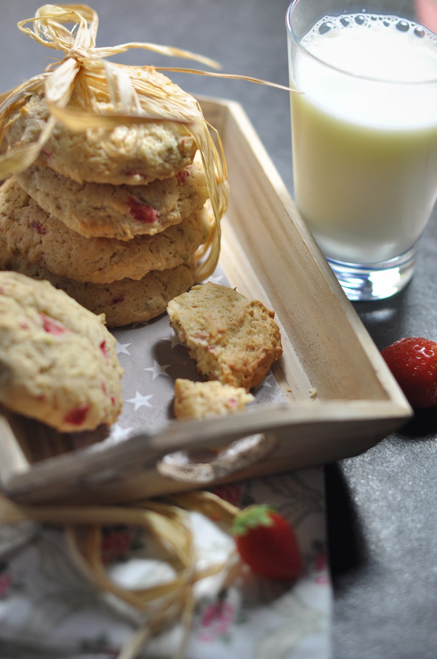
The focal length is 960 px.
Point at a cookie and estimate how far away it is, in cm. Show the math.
Location: (118, 201)
Edge pixels: (20, 185), (203, 202)
Span in pixels = sqrt((203 - 20)**2 + (202 - 185)**2) = 184 px
Actual span ~ 7.3 cm
Distance from the camera = focal length * actual span / span in pixels = 960 * 7.3 / 184 = 38.1 cm
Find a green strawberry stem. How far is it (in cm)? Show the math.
Location: (251, 519)
Edge pixels: (230, 529), (274, 509)
Span in pixels = sqrt((274 - 230)**2 + (529 - 509)**2) = 48 px
Actual span ~ 1.7 cm
Distance from the camera = focal length * actual span / span in pixels = 960 * 1.7 / 48 = 34.0 cm
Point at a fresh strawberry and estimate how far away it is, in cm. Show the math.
Location: (266, 542)
Edge pixels: (242, 510), (294, 579)
Span in pixels = sqrt((294 - 242)**2 + (579 - 510)**2) = 86 px
Actual span ~ 3.0 cm
Distance from the camera = focal length * actual span / span in pixels = 960 * 3.0 / 86 = 33.5 cm
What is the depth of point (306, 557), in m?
0.34
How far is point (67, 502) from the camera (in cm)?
33.6
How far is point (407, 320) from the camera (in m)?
0.46
